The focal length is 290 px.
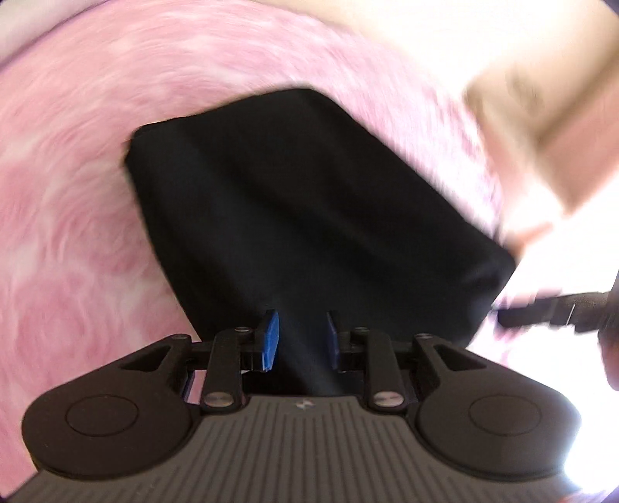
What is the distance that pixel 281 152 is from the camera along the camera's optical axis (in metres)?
0.236

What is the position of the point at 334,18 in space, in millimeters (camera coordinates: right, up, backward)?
(64, 561, -528)

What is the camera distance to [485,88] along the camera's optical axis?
28.99 inches

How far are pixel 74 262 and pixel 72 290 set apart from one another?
0.023 meters

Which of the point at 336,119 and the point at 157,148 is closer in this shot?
the point at 157,148

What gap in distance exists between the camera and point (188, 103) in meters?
0.275

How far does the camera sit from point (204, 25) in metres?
0.367

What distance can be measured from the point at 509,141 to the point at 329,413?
31.33 inches

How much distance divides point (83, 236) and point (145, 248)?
0.059 meters

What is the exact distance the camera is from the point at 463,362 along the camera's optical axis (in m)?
0.077

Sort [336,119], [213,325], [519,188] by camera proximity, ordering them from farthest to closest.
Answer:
[519,188] → [336,119] → [213,325]

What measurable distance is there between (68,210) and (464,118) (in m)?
0.701

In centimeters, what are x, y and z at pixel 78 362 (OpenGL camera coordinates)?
(-16.5, -8.0, -14.7)

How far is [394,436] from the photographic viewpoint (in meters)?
0.049

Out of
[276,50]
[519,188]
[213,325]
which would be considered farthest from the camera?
[519,188]

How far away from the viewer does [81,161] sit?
202 millimetres

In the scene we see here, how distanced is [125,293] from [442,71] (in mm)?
786

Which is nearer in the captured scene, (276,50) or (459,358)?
(459,358)

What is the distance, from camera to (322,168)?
9.48 inches

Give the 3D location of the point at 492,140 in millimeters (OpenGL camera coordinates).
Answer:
(504, 302, -632)

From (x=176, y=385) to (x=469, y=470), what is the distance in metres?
0.075

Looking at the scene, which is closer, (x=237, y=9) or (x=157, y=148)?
(x=157, y=148)

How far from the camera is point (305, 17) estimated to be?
489 mm
